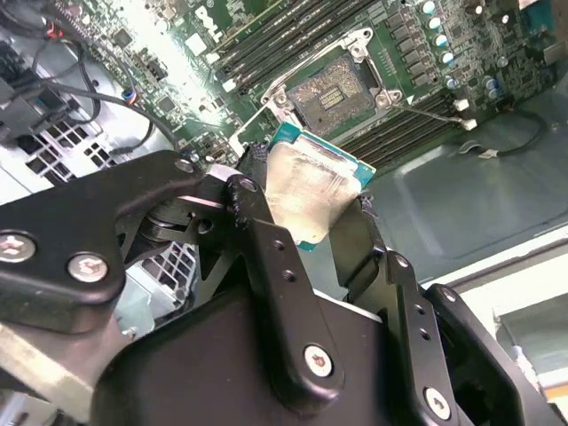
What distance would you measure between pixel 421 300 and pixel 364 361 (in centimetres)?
3.2

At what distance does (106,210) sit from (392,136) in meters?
0.280

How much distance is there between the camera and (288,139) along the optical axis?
13.8 centimetres

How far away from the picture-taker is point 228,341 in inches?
2.55

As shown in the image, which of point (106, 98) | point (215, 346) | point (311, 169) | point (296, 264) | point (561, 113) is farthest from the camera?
point (106, 98)

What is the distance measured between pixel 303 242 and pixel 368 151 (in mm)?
184

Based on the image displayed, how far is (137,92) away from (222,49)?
85 millimetres

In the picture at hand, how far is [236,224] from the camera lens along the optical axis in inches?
3.78

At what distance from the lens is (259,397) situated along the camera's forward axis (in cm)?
5.8

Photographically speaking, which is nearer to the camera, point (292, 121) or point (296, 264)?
point (296, 264)

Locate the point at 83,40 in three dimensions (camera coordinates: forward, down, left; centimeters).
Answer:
(27.0, -13.3, 15.4)

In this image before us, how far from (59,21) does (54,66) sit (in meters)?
0.038

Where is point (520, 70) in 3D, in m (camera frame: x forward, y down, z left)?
(0.280, -0.113, -0.192)

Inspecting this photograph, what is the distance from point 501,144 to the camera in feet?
0.899

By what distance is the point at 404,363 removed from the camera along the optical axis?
74mm

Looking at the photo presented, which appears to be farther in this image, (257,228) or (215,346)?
(257,228)

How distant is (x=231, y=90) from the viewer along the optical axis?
0.950 ft

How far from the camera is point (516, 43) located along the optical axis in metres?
0.269

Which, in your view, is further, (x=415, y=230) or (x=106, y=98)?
(x=106, y=98)

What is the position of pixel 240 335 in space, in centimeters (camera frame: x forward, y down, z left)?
(6.7, 2.4, 0.8)

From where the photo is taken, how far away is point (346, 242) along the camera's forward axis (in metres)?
0.141

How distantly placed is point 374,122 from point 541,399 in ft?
0.832

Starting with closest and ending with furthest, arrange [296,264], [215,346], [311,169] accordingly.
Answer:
[215,346]
[296,264]
[311,169]
